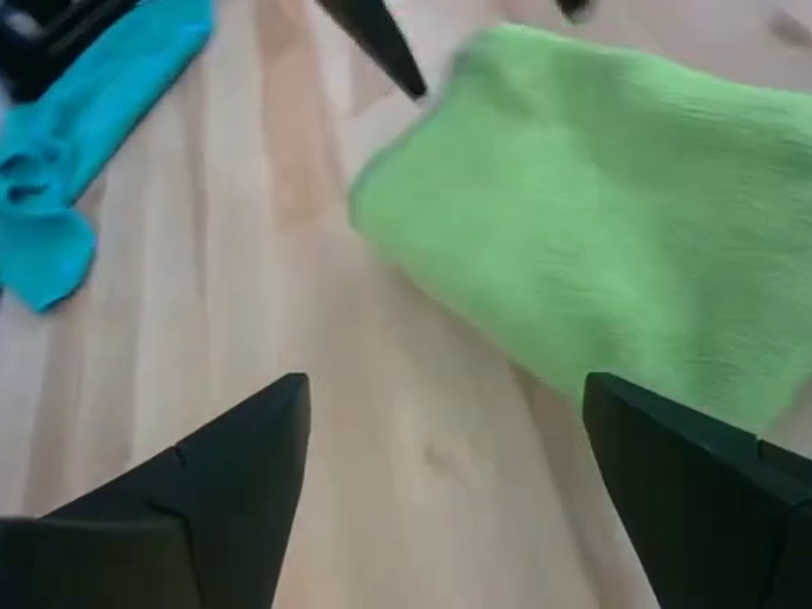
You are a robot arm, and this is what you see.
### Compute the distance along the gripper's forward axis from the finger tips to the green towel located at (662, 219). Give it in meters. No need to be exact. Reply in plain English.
For the fingertips to be even with the green towel located at (662, 219), the arm must advance 0.06 m.

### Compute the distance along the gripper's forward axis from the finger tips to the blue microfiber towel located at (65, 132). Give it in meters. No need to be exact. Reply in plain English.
For the fingertips to be even with the blue microfiber towel located at (65, 132), the arm must advance 0.33 m.

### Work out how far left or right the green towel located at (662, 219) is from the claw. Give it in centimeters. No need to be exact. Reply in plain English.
The lateral shift required before the jaws line up with the green towel located at (662, 219) is 6 cm to the right.

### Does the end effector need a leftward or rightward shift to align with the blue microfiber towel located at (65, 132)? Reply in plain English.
Relative to my fingers, the blue microfiber towel located at (65, 132) is on my left.

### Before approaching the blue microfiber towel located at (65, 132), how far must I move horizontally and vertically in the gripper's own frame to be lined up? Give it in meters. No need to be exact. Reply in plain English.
The sideways and vertical offset from the gripper's axis to the blue microfiber towel located at (65, 132) is 0.27 m to the left and 0.03 m up.

